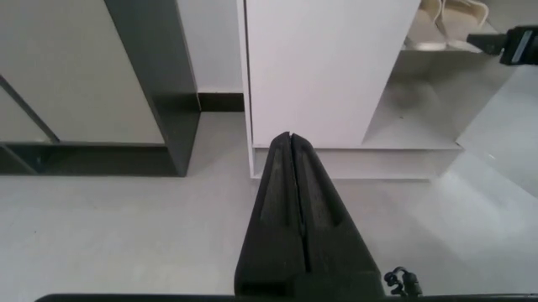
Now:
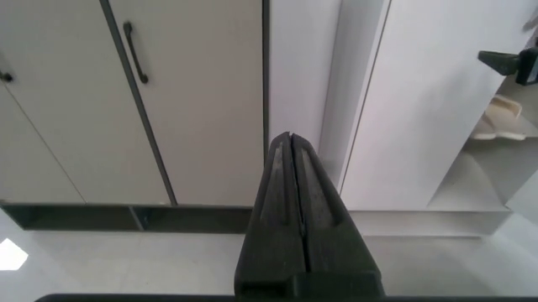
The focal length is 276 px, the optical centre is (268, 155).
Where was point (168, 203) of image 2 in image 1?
[47, 140]
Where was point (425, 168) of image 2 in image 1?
[352, 91]
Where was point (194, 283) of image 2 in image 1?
[90, 231]
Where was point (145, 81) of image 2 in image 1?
out of view
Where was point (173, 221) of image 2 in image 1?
[74, 163]
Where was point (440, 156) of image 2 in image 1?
[368, 74]
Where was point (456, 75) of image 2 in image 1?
out of view
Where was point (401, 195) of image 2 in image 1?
[328, 128]
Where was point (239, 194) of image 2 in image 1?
[127, 128]
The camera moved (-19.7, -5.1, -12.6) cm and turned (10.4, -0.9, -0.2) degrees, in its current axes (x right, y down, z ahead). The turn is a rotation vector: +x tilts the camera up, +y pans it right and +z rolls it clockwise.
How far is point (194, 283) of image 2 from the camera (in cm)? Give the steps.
Match in image 1: (90, 231)
Lens distortion: small
Without the rotation = (90, 231) rotated by (-10.4, 0.9, 0.2) degrees = (84, 287)
Shift in x = 84 − 194 = -110 px
Pixels from centre = 84 − 268 = -184 px
Depth = (focal length × move right − pixels from centre × move ahead) ÷ shift = (276 × (-19.7) − (-184) × (-12.6)) ÷ (-110) = (-5437.2 − 2318.4) ÷ (-110) = -7755.6 ÷ (-110) = 70.5 cm
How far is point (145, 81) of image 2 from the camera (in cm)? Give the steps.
Match in image 1: out of view, so can't triangulate
Estimated depth ≈ 47.2 cm
